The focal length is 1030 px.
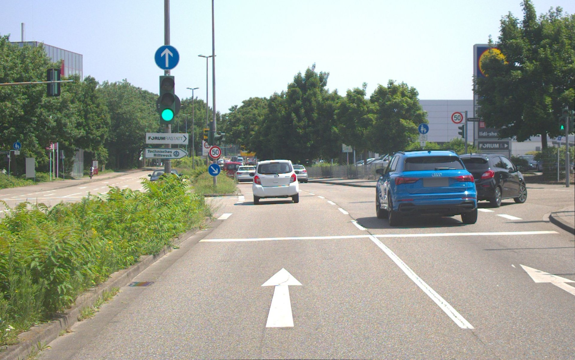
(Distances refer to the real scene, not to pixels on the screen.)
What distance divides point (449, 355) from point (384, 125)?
59.6 metres

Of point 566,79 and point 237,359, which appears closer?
point 237,359

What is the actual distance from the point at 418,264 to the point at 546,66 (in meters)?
34.5

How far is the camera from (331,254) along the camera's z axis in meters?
16.1

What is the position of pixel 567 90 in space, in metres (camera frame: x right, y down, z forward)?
(12.99, -3.95, 47.38)

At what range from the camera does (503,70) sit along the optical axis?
163ft

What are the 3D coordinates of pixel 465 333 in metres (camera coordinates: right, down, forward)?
(1.56, 1.35, 8.90)

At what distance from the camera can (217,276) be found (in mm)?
13435

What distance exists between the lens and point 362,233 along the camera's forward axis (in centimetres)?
2013

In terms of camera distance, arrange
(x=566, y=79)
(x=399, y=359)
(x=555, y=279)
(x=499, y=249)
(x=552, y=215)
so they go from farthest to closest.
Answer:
(x=566, y=79) > (x=552, y=215) > (x=499, y=249) > (x=555, y=279) > (x=399, y=359)

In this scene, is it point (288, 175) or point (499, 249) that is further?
point (288, 175)

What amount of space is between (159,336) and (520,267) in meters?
6.54

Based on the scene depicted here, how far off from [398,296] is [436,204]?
392 inches

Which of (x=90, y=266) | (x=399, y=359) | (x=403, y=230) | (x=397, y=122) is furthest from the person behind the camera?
(x=397, y=122)

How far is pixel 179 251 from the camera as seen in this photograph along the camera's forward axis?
1715 centimetres

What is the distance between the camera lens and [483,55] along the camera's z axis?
5727cm

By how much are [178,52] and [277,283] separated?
42.1 feet

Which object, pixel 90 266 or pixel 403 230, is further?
pixel 403 230

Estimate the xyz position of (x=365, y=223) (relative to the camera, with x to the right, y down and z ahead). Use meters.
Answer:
(1.78, 1.04, 22.83)

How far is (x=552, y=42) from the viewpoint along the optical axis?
1876 inches

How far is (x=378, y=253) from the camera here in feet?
52.0

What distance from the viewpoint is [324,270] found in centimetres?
1387

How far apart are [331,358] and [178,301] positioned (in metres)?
3.61
